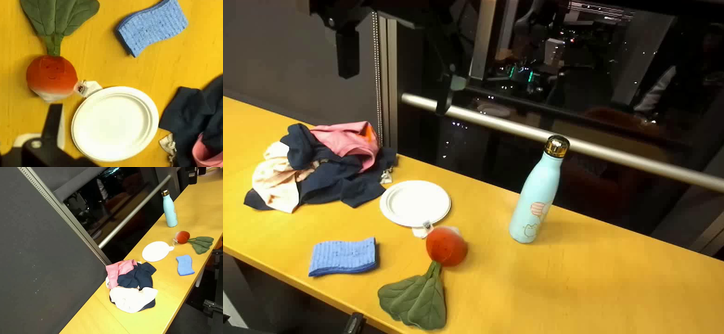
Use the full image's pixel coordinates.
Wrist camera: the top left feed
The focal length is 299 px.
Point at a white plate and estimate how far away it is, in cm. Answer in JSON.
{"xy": [115, 124], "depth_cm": 59.8}
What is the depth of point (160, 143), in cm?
63.7
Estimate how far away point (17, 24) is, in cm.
49.2
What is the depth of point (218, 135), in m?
0.577
